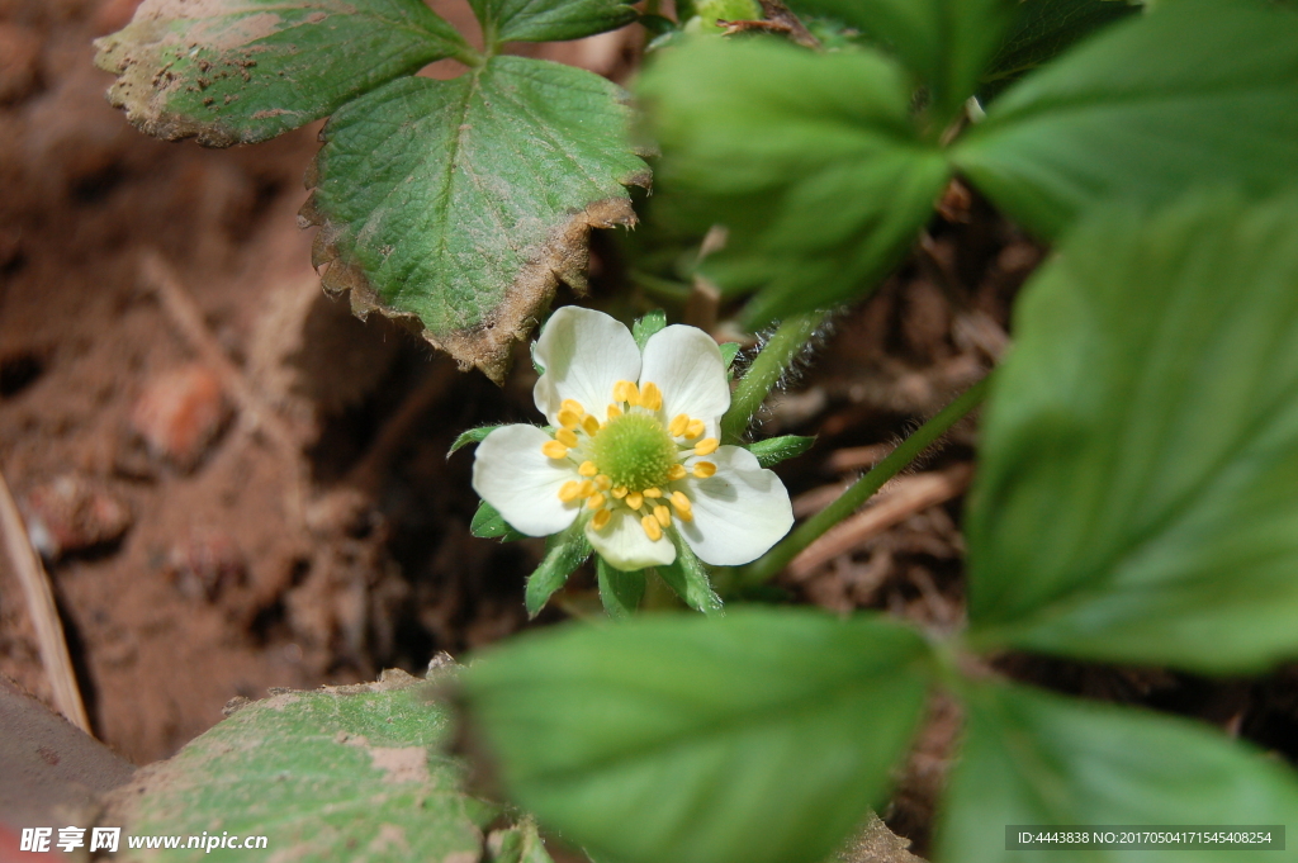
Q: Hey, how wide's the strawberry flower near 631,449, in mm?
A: 21 millimetres
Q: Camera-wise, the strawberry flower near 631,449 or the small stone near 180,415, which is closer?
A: the strawberry flower
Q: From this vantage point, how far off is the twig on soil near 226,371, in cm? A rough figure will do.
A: 14 centimetres
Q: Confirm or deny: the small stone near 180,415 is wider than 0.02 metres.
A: no
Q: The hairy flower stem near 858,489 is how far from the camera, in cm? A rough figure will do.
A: 10 centimetres
